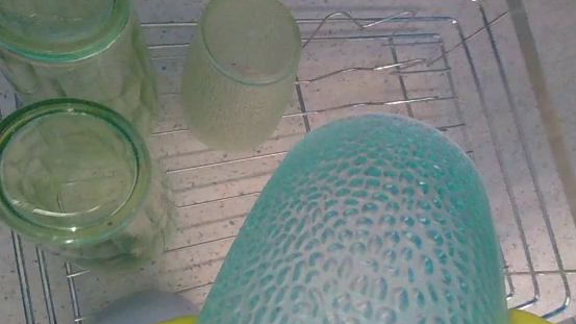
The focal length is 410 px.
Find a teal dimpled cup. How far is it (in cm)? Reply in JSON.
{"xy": [352, 323], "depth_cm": 6.0}
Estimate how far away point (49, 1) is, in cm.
16.7
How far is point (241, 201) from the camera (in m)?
0.34
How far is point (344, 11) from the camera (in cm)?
41.7
